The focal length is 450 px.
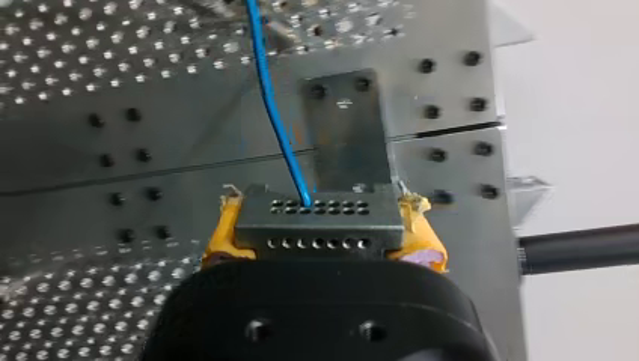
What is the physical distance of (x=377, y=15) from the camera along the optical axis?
1.046ft

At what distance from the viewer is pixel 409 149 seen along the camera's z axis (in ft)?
1.09

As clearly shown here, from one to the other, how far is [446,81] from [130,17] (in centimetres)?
23.4

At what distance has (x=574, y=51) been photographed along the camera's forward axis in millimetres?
317

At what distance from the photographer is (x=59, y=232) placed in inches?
14.41

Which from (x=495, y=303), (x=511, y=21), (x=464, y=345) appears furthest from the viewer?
(x=495, y=303)

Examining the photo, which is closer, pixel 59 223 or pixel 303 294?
pixel 303 294

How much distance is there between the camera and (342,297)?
0.08 m

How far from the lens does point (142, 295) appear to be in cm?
36.8

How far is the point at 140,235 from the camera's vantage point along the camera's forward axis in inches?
14.08

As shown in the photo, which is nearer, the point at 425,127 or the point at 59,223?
the point at 425,127

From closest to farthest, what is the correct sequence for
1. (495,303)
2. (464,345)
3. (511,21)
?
(464,345) < (511,21) < (495,303)

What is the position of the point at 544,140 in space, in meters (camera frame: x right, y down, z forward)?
(0.165, -0.039, 0.336)

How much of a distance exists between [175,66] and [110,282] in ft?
0.59

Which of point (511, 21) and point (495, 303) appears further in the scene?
point (495, 303)

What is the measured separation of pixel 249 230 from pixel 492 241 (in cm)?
27.2

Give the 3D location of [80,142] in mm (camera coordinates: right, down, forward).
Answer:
(-184, -39, 348)

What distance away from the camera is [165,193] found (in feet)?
1.14

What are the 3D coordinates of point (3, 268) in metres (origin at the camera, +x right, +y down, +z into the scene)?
(-0.265, 0.063, 0.380)

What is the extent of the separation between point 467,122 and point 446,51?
0.05 meters

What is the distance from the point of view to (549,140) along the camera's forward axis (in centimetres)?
33.6

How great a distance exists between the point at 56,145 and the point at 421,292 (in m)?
0.35

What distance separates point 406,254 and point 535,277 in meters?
0.30
